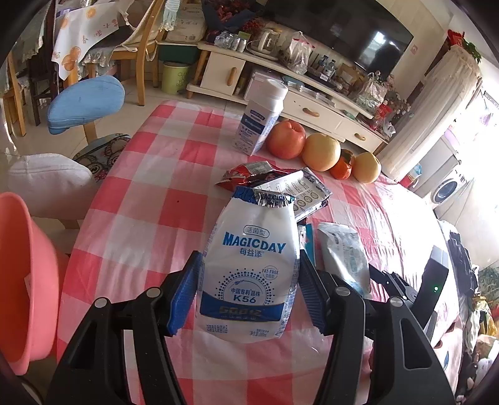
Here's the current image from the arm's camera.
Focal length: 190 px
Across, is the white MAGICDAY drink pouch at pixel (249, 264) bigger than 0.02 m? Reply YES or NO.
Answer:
YES
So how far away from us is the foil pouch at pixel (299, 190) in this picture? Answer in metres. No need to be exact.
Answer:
0.24
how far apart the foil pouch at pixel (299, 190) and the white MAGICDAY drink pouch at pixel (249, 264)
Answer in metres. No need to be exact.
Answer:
0.17
